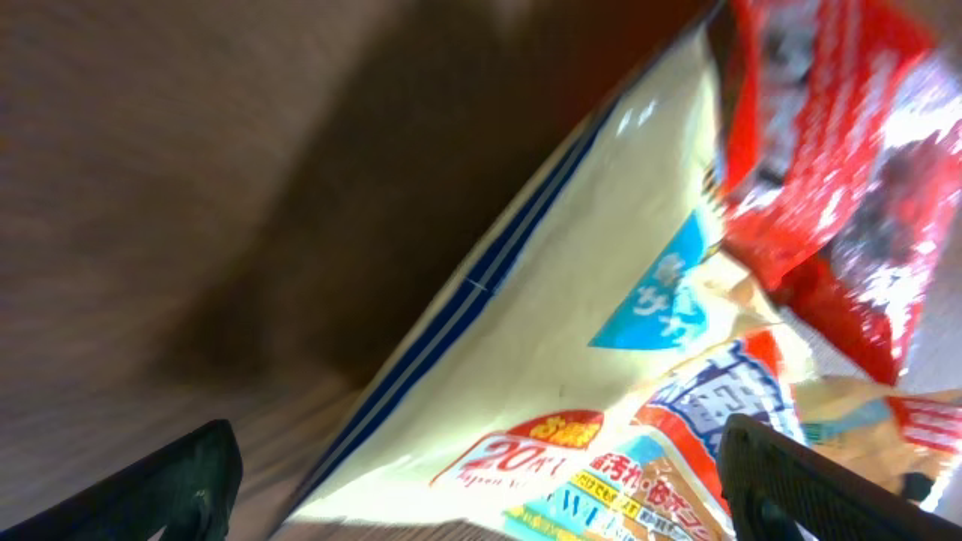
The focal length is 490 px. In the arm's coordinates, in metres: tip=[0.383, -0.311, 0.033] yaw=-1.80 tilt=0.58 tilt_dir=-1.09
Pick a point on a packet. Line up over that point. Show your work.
Packet: pixel (847, 149)
Going straight down, the gripper lands at: (477, 444)
Gap right in the image ≈ 0.131 m
Gap up in the image ≈ 0.069 m
Image right, in the arm's axes = (cos(yaw), sin(yaw)) = (cos(-1.80), sin(-1.80)) = (-0.227, -0.974)
Image up, in the arm's axes = (-sin(yaw), cos(yaw)) = (0.974, -0.227)
Move = gap right × image right + gap up × image up = 0.131 × (-0.227, -0.974) + 0.069 × (0.974, -0.227) = (0.037, -0.143) m
Goal = tip + move = (0.383, -0.311) + (0.037, -0.143) = (0.420, -0.454) m
Distance to move = √(0.037² + (-0.143)²) = 0.148 m
Already lined up (within 0.02 m)? 0.148 ≥ 0.02, so no
